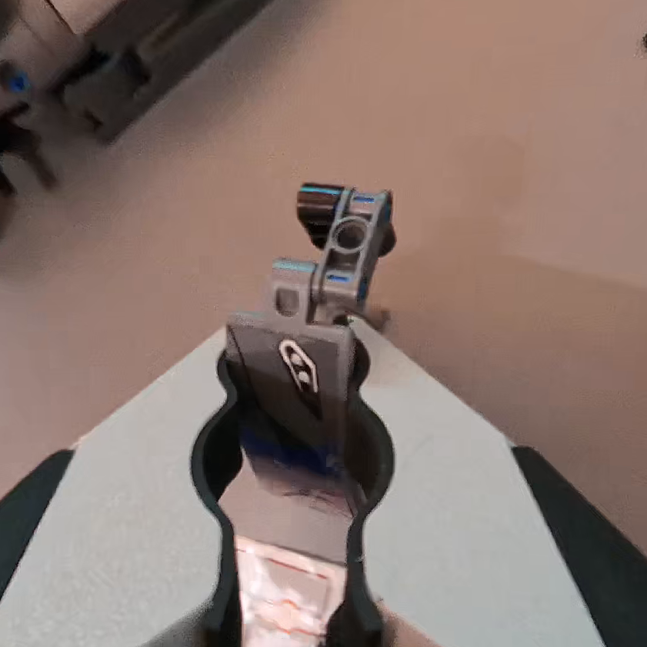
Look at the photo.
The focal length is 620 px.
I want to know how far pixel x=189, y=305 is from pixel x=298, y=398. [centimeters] 9.5cm.
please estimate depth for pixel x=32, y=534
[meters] 0.075m.
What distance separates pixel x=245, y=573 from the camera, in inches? 7.4in.
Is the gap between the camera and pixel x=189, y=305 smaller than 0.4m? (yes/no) Yes.
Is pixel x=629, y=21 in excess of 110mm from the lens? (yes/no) Yes.
